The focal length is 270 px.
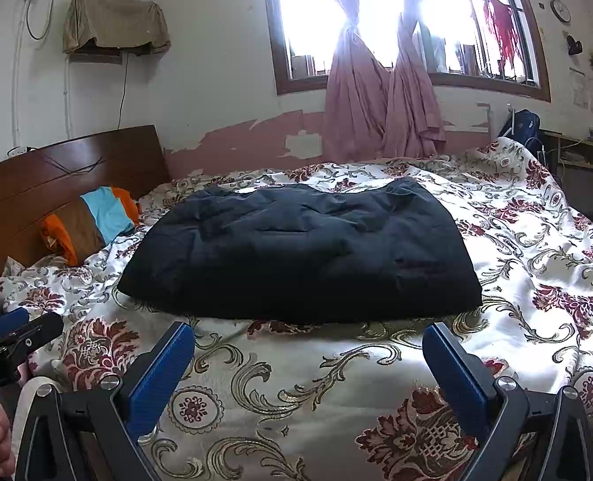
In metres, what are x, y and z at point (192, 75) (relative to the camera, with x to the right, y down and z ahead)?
(-0.664, -1.047, 1.404)

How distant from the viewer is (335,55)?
121.3cm

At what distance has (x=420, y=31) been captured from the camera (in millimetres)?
1060

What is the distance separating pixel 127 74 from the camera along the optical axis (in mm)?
1240

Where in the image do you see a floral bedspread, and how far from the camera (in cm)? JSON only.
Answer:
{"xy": [304, 413], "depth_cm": 23.0}

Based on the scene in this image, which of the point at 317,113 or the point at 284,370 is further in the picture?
the point at 317,113

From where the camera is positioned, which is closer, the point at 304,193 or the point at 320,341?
the point at 320,341

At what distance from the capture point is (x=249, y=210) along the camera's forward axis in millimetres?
441

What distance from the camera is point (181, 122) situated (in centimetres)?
154.7

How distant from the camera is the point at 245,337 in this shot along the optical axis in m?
0.328

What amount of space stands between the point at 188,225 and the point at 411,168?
0.920 metres

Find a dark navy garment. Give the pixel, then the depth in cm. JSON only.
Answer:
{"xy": [304, 249], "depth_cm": 33.9}

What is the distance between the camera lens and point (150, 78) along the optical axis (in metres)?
1.438

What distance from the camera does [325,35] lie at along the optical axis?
4.029 feet

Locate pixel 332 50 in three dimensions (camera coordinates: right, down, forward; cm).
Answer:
(19.3, -107.9, 125.8)

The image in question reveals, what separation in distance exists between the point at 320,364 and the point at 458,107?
1.523 m

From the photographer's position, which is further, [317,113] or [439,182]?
[317,113]

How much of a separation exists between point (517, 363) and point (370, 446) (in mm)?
165

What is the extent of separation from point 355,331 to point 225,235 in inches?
9.06
